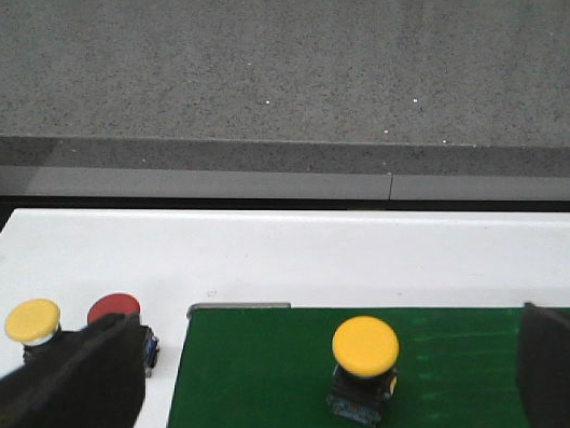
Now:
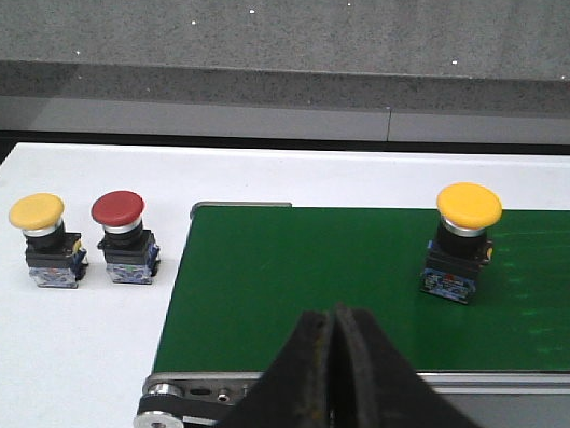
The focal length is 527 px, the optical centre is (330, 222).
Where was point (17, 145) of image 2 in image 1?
[14, 212]
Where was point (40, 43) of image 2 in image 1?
[32, 113]
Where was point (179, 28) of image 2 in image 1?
[174, 89]
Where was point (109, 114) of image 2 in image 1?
[106, 181]
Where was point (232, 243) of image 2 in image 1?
[229, 355]
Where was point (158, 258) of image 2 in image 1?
[158, 347]
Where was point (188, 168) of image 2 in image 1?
[186, 237]
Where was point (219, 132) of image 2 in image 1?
[218, 195]
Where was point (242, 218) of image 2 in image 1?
[240, 323]
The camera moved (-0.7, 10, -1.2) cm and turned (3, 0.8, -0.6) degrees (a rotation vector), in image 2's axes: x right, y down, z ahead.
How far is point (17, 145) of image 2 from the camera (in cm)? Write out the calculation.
Same point in image 1: (14, 212)
Lens distortion: small
Corrected for the turn = (14, 212) rotated by (-3, -0.8, 0.6) degrees = (4, 236)
Disparity in y = 236 − 145 = 91 px
Pixels from centre = 236 − 222 = 14 px
Depth = (focal length × move down − pixels from centre × move ahead) / disparity = (527 × 10 − 14 × (-1.2)) / 91 = (5270 − (-16.8)) / 91 = 5286.8 / 91 = 58.1 cm
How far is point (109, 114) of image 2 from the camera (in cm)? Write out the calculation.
Same point in image 1: (106, 181)
Lens distortion: small
Corrected for the turn = (106, 181) rotated by (-3, -0.8, 0.6) degrees = (98, 206)
Disparity in y = 206 − 114 = 92 px
Pixels from centre = 206 − 222 = -16 px
Depth = (focal length × move down − pixels from centre × move ahead) / disparity = (527 × 10 − (-16) × (-1.2)) / 92 = (5270 − 19.2) / 92 = 5250.8 / 92 = 57.1 cm
